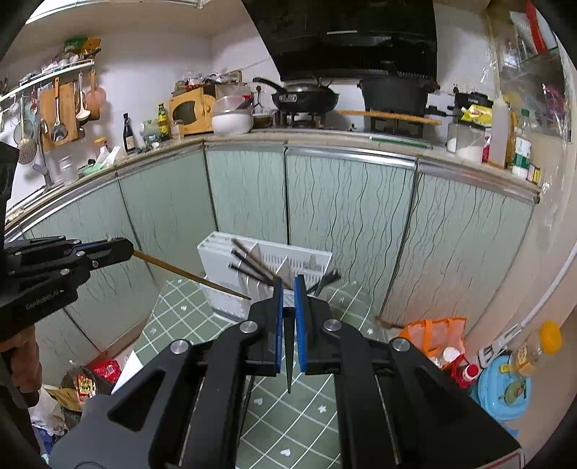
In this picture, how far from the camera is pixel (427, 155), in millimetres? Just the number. 511
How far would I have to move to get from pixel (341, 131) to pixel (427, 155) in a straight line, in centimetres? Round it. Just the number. 34
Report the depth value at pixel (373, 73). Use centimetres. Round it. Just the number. 87
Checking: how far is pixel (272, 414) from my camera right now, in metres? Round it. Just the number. 0.28
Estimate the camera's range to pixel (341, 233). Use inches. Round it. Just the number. 31
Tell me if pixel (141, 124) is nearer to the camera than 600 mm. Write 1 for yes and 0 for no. 0
